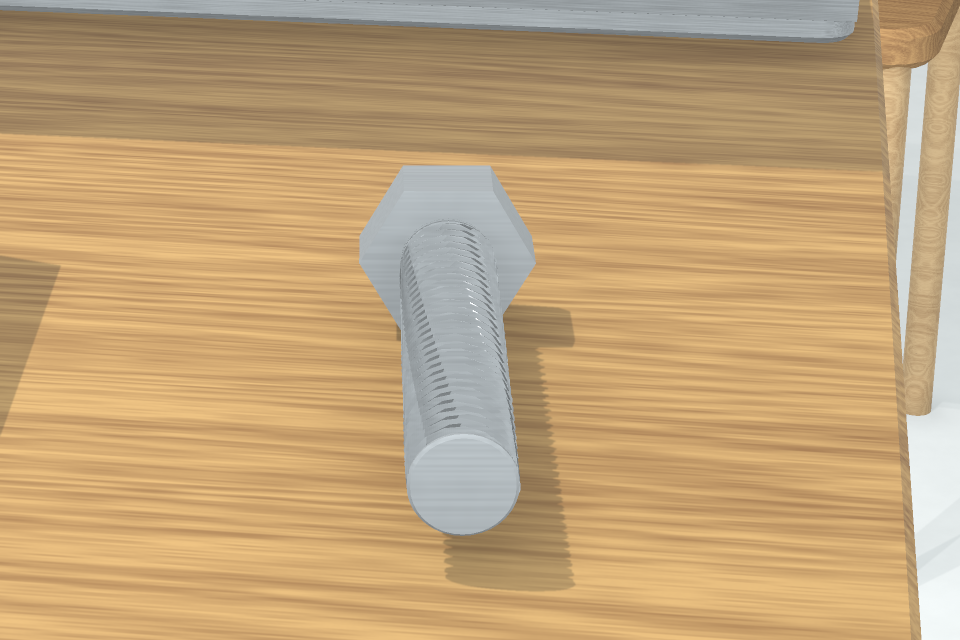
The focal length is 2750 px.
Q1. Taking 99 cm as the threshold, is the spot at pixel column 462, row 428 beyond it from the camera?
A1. No.

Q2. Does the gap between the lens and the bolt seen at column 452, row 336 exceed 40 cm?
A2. Yes.

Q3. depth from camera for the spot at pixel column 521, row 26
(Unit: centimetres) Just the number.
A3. 76.3

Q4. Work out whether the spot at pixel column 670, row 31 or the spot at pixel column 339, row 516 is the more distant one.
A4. spot at pixel column 670, row 31

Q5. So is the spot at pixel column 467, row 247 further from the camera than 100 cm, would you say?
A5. No.

